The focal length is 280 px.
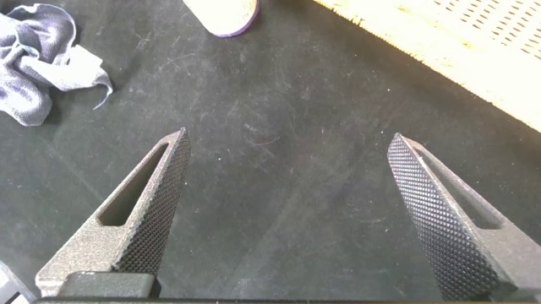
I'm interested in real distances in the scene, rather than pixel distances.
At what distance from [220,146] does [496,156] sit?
25.4 cm

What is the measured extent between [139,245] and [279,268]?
21.7cm

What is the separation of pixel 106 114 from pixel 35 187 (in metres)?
0.132

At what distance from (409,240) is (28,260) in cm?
43.2

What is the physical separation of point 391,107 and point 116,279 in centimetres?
25.5

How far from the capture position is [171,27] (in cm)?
30.6

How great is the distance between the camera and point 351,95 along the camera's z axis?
0.265 m

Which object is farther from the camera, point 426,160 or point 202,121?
point 202,121

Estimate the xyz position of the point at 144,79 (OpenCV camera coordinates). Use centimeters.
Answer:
(-14.0, -8.5, 31.0)

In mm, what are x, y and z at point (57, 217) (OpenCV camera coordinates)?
(-252, 75, 324)

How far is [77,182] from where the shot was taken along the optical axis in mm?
321

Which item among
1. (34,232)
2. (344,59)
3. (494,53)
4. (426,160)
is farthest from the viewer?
(34,232)

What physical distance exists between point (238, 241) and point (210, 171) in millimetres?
77

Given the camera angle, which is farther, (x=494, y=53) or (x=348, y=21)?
(x=348, y=21)

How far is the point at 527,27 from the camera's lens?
0.231 metres

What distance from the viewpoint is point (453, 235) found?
0.081 meters

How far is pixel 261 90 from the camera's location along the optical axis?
0.283 m

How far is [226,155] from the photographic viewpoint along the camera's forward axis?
0.288m

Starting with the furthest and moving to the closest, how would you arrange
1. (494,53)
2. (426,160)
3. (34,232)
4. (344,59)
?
(34,232) → (344,59) → (494,53) → (426,160)

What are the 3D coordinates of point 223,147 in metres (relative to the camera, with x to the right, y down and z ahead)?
(-0.047, -0.008, 0.289)

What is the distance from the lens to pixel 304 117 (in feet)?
0.897

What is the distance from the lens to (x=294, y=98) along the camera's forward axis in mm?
276
